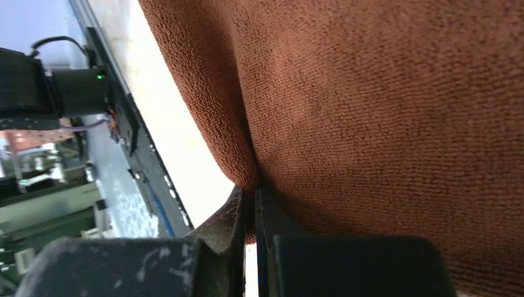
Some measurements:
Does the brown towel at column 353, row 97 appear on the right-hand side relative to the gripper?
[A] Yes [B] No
A
